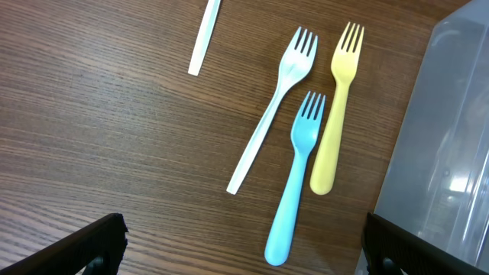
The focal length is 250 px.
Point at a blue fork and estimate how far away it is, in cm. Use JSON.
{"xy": [306, 125], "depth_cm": 22.8}
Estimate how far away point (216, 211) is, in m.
0.222
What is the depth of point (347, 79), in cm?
23.2
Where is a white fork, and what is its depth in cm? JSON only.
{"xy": [298, 58], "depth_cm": 22.0}
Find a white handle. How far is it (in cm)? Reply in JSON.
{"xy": [258, 136], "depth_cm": 22.6}
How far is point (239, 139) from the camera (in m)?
0.225
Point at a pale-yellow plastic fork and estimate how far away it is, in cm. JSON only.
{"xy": [347, 53], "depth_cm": 23.3}
